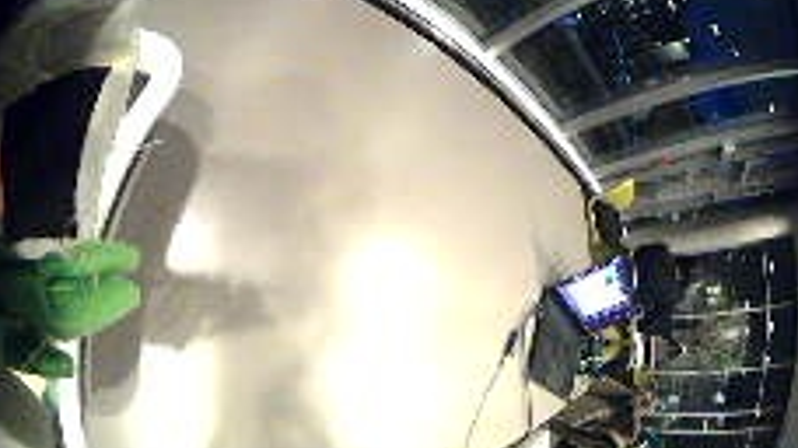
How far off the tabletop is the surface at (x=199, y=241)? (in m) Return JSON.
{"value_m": 0.000}
